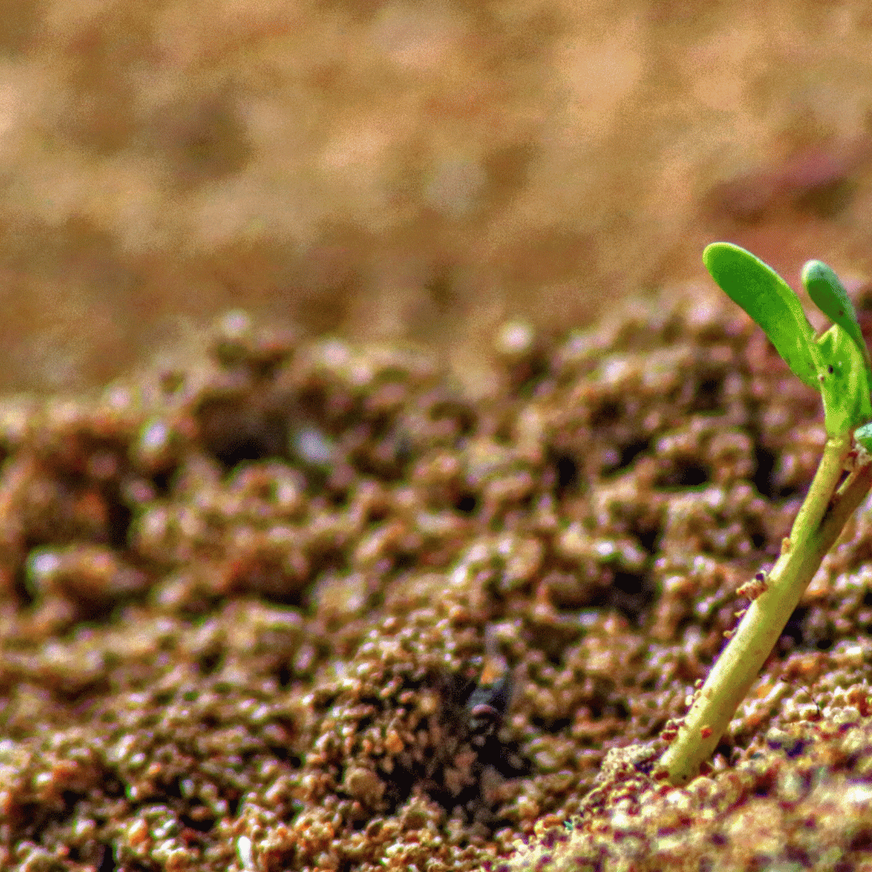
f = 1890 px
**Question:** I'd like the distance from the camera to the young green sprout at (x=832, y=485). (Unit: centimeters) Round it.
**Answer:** approximately 17 centimeters

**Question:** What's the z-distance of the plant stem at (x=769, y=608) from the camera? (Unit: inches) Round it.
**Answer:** approximately 7 inches

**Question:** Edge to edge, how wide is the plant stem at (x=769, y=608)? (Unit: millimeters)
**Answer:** approximately 4 millimeters

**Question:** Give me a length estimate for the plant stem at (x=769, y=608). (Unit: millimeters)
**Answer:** approximately 35 millimeters

